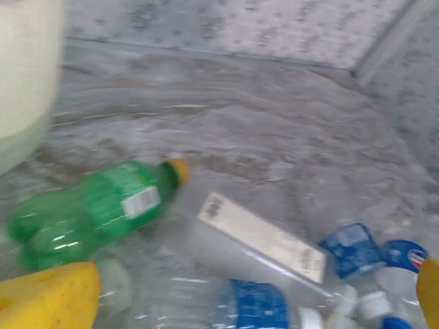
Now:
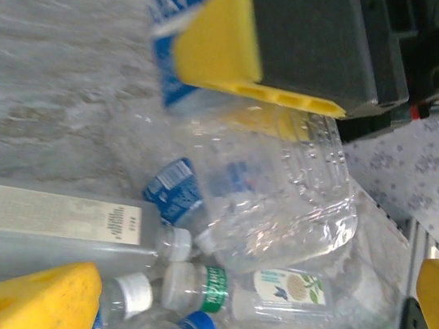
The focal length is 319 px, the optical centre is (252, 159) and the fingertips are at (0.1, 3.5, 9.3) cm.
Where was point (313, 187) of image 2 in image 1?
out of view
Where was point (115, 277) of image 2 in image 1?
[294, 305]
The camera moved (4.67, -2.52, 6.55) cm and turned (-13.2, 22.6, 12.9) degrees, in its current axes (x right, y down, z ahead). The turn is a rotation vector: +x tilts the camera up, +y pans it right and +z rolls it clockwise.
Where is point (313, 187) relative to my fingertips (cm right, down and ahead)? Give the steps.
In image 1: out of view, so can't triangulate
Estimated depth ~ 12.6 cm
Right of the camera = (x - centre x) * depth / focal length = (313 - 252) * 12.6 / 319 = 2.4 cm
Down from the camera = (y - centre y) * depth / focal length = (187 - 159) * 12.6 / 319 = 1.1 cm
From the fingertips = (right, down, depth) - fingertips = (2.4, 1.1, 12.6) - (0.1, 3.5, 9.3) = (2.3, -2.4, 3.3) cm
If I closed now, would that point be between the fingertips? no
